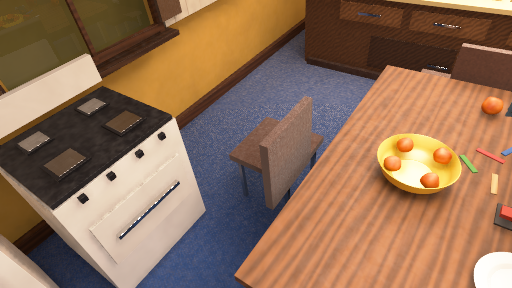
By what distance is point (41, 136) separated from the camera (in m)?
1.735

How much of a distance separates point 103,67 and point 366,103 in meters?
1.794

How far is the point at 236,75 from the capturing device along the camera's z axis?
3658mm

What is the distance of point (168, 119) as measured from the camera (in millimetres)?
1804

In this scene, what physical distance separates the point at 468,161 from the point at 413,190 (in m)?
0.418

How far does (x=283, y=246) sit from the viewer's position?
4.424 ft

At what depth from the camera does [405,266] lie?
1.241 metres

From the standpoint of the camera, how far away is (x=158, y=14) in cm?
249.9

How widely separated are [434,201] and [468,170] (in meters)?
0.286

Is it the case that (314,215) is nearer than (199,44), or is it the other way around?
(314,215)

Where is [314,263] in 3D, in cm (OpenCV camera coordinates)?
(23.5, 48.0, 128.2)

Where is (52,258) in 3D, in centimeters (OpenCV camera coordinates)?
(-143.9, 80.9, 225.5)

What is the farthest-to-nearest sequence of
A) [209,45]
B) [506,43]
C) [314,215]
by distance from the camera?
[209,45] > [506,43] > [314,215]

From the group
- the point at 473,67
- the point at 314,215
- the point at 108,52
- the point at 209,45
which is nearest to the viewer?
the point at 314,215

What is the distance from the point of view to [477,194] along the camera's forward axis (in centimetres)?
145.1

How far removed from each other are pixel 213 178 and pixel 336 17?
2.159 m

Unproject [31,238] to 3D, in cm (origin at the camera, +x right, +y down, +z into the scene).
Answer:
(-160.4, 67.5, 227.9)

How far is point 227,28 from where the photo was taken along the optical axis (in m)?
3.531

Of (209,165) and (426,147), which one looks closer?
(426,147)

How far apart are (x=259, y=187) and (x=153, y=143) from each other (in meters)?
1.058

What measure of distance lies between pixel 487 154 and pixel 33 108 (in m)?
2.432

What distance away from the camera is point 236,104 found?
3.426 meters

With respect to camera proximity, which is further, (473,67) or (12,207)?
(12,207)
